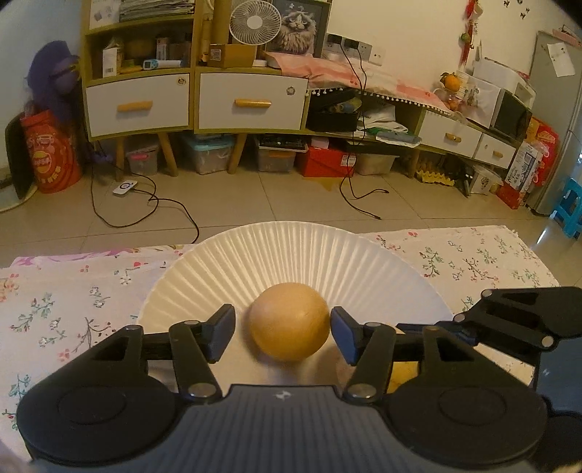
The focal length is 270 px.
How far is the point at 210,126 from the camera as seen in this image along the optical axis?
81.6 centimetres

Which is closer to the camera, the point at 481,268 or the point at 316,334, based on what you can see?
the point at 316,334

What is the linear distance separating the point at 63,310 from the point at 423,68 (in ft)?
5.230

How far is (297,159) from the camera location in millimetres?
1068

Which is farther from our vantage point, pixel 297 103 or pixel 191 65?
pixel 297 103

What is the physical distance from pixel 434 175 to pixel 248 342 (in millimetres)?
1442

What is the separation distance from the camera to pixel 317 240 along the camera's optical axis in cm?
21.7

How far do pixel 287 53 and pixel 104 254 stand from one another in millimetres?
1065

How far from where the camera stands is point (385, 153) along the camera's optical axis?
106.2 centimetres

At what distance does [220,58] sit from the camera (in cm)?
67.3

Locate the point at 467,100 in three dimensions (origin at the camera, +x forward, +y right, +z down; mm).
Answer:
(1080, 1035, -829)

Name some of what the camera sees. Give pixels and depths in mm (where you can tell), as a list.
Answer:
- blue stool [567, 207]
- white paper plate [283, 250]: 208 mm
- floral cloth [72, 302]: 168 mm

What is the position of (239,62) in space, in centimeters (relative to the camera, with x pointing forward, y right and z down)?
(71.0, -13.7, -59.5)

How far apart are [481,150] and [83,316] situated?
5.535 feet

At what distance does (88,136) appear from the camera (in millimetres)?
687

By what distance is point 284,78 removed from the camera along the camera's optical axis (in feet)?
2.490

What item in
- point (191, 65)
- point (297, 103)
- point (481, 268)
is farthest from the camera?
point (297, 103)

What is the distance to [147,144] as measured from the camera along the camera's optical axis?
83.6 centimetres
